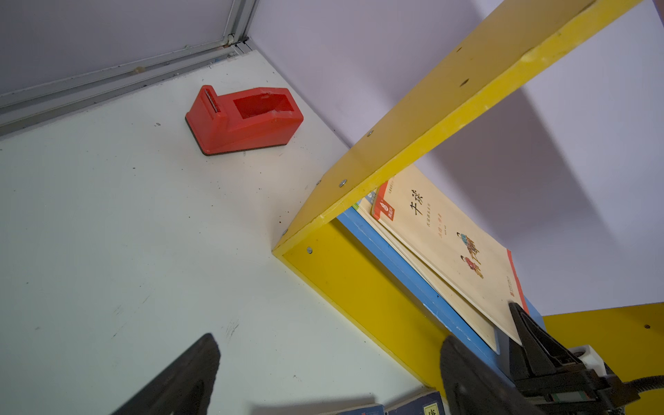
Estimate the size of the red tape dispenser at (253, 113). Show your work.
Physical size ≈ 15.7 cm
Opposite edges: (187, 123), (297, 107)
Size in pixels = √((297 - 187)² + (123 - 107)²) = 111 px
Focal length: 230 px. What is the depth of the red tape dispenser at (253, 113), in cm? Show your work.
Depth = focal length · physical size / size in pixels = 230 · 15.7 / 111 = 32.5 cm
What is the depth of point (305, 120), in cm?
49.3
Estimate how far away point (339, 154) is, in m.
0.513
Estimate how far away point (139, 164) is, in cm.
26.6
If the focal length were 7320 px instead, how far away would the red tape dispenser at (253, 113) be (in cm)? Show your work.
Depth = focal length · physical size / size in pixels = 7320 · 15.7 / 111 = 1035.4 cm
